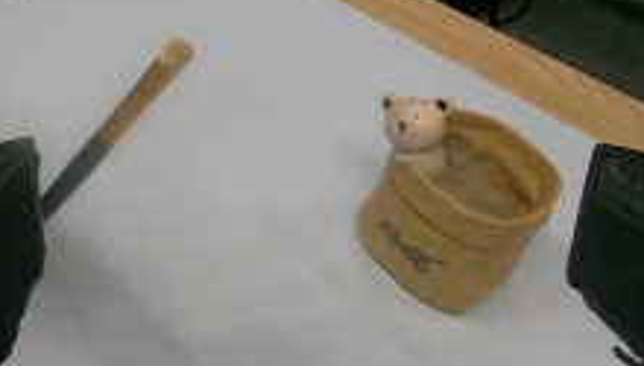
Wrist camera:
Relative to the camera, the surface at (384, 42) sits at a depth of 20 in.
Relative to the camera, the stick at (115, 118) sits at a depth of 8 in.
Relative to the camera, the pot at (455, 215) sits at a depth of 12 in.
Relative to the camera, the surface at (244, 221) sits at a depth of 14 in.
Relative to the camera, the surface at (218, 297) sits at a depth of 13 in.
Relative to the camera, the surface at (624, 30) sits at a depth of 69 in.
